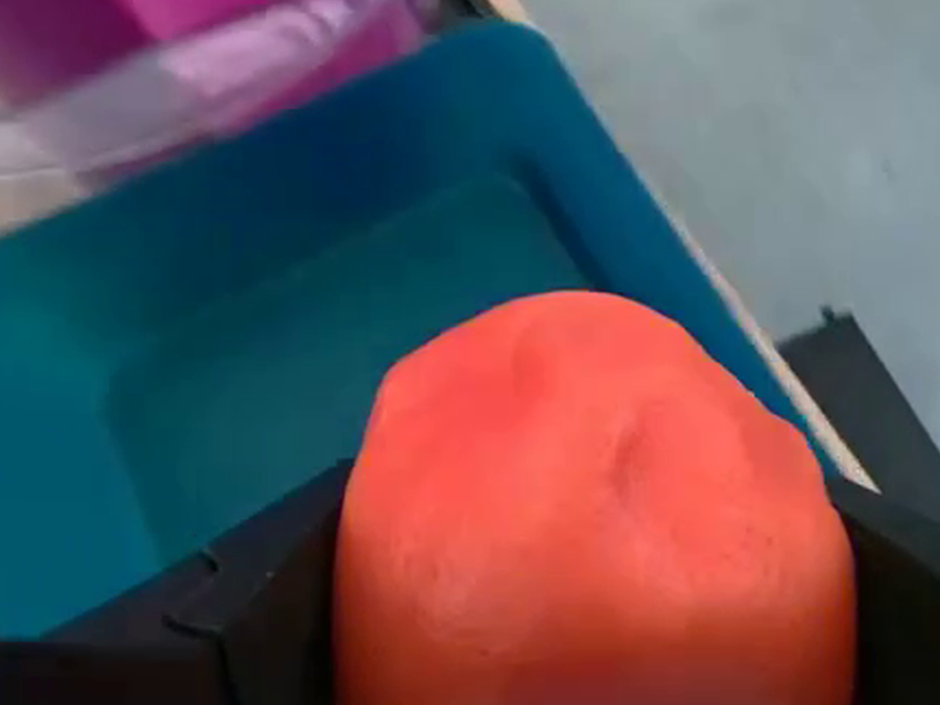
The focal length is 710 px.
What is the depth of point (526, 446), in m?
0.076
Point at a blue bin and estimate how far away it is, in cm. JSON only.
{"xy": [158, 341], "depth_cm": 24.3}
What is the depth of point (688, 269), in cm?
18.1
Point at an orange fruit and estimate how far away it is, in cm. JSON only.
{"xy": [594, 568], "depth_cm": 6.8}
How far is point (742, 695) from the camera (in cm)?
6.9
